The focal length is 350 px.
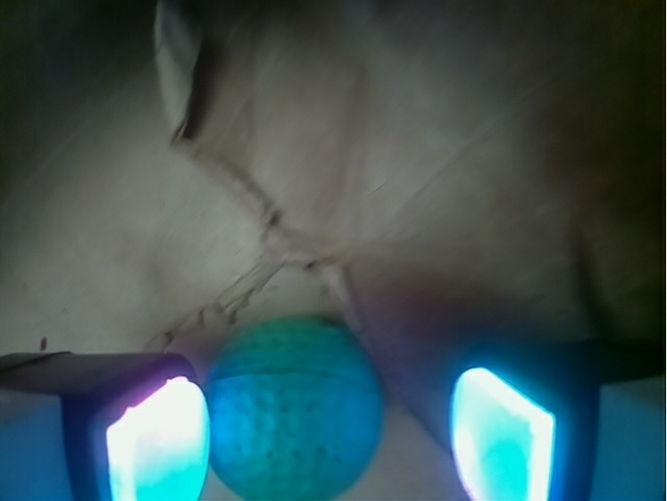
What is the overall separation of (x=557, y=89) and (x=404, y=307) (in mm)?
71

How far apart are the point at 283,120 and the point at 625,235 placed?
0.323ft

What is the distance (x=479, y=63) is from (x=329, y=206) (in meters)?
0.054

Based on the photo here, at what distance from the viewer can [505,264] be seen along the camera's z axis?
3.62 inches

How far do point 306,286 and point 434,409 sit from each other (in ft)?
0.159

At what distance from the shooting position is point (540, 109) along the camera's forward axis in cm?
8.7

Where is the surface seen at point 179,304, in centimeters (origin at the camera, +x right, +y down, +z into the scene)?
(-3.8, 1.3, 9.4)

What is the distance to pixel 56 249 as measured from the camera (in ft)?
0.307

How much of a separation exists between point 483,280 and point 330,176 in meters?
0.050

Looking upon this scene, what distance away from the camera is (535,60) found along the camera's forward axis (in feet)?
0.280

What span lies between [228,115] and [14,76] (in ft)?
0.221

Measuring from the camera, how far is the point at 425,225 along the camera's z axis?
3.65 inches

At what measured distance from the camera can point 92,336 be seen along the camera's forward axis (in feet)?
0.309

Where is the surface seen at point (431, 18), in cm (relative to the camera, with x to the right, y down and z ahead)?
(3.0, -6.1, 8.4)

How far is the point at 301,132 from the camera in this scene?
0.299 ft

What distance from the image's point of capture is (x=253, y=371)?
66 mm

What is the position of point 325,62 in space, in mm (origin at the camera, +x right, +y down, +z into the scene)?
(2, -52, 90)

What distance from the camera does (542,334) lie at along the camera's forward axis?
0.299 feet
